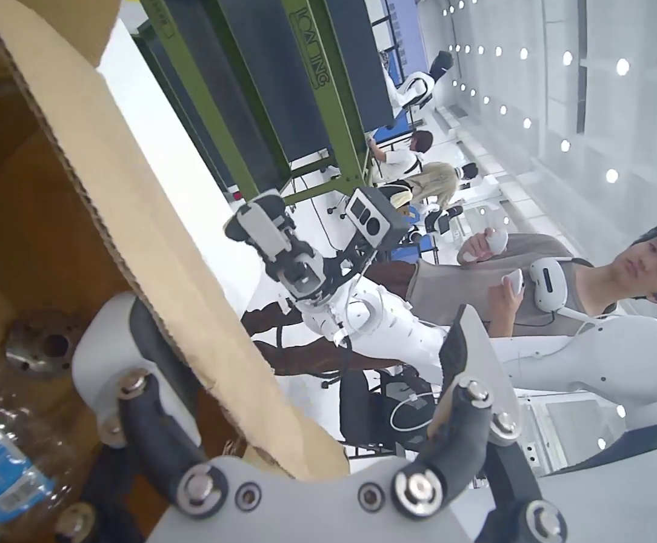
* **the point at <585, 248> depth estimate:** 384.5 cm
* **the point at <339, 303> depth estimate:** 37.2 cm
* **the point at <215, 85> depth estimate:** 87.4 cm
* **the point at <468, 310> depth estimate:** 11.9 cm
